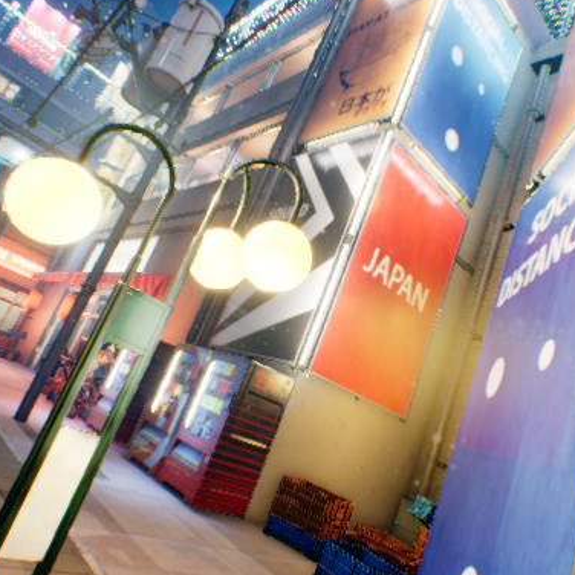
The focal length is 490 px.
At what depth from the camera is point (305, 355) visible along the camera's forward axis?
7.43 m

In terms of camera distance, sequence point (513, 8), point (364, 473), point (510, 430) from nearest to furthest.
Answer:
1. point (510, 430)
2. point (364, 473)
3. point (513, 8)

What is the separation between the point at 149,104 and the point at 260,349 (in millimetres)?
5047

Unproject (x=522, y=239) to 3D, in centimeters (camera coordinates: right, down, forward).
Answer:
(231, -47, 464)

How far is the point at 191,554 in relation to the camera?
4.70 m

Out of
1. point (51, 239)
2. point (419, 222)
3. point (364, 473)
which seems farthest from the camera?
point (419, 222)

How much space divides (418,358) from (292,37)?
410 inches

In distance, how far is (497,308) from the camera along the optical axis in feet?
15.3

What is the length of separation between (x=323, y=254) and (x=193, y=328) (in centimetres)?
334

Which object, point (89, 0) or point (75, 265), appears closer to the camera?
point (75, 265)

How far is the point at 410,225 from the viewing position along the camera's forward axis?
888cm

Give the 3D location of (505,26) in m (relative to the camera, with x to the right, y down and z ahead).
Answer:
(4.92, -5.85, 10.70)

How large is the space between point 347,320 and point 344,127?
393 centimetres

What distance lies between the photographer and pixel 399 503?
354 inches

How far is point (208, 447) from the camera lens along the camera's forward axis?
677cm

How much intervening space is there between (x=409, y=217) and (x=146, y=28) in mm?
6514

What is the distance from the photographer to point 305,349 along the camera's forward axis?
7.46 metres

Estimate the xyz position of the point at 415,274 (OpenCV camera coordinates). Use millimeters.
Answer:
(2418, -241, 8994)

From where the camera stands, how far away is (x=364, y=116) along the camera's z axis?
9102mm

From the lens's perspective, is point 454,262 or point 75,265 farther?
point 75,265

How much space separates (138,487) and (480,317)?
22.8 feet

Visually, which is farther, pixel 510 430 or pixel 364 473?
pixel 364 473

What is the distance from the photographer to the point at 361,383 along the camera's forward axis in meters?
8.20
